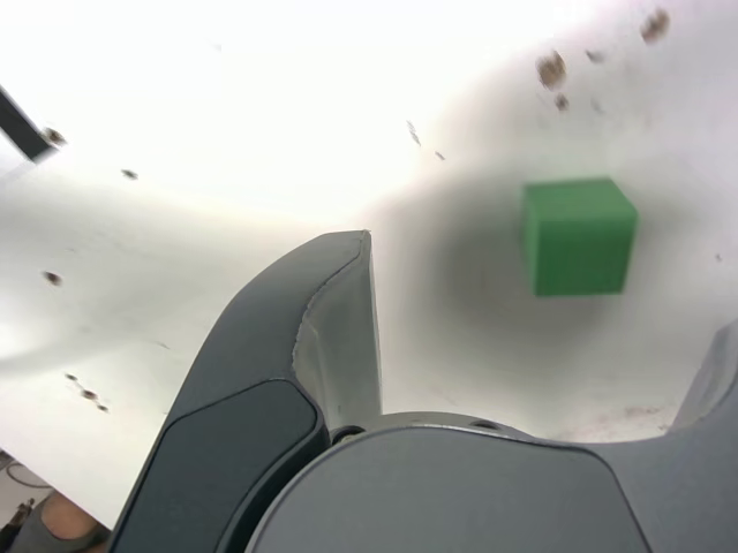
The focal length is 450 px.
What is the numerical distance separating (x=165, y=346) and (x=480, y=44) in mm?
273

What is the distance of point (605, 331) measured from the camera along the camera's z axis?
0.260 metres

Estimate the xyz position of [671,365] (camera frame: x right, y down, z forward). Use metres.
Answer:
(0.183, 0.053, 0.267)

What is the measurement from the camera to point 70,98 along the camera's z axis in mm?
226

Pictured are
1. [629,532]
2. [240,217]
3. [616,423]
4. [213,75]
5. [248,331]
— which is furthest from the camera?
[616,423]

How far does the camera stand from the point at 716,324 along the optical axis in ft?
0.811

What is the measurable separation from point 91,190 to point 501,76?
8.91 inches

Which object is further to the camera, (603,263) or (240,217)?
(240,217)

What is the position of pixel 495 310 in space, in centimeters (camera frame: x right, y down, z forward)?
(7.6, 1.9, 26.2)

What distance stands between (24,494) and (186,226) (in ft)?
4.357

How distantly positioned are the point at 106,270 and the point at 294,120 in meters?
0.165

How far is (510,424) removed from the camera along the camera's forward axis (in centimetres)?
31.5

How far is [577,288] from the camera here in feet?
0.664

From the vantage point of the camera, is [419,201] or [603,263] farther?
[419,201]

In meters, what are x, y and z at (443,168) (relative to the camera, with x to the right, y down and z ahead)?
(0.038, -0.053, 0.220)

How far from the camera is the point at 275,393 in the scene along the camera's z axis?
73mm

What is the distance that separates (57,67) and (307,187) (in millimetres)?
134

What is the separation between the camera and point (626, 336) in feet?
0.852

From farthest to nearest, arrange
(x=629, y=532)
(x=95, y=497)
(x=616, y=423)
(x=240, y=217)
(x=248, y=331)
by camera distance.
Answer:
(x=95, y=497), (x=616, y=423), (x=240, y=217), (x=248, y=331), (x=629, y=532)

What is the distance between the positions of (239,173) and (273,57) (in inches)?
2.43

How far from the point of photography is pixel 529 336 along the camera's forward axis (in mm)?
270

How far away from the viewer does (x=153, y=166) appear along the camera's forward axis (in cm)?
24.0

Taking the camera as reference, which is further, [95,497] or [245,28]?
[95,497]
